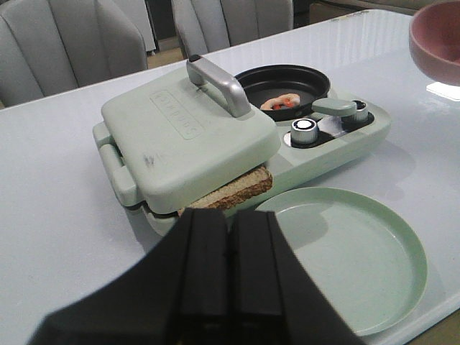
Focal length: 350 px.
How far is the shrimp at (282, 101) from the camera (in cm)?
53.9
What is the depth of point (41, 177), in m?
0.561
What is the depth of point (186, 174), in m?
0.358
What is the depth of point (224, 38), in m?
1.416
